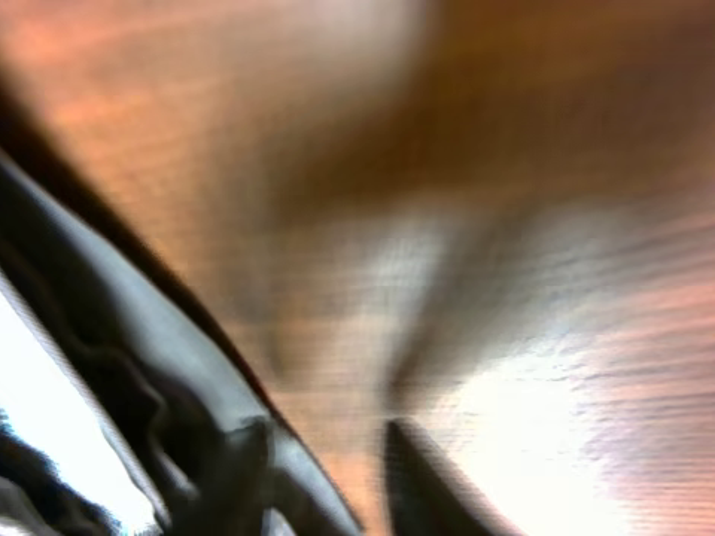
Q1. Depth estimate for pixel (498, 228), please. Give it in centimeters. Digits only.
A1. 7.2

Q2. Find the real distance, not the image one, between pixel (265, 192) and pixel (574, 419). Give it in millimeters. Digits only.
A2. 72

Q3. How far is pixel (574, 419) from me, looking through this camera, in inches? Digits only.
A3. 3.7

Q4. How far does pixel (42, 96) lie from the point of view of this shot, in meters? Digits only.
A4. 0.071

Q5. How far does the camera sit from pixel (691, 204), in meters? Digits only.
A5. 0.066

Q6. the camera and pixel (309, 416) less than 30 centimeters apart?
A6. Yes.

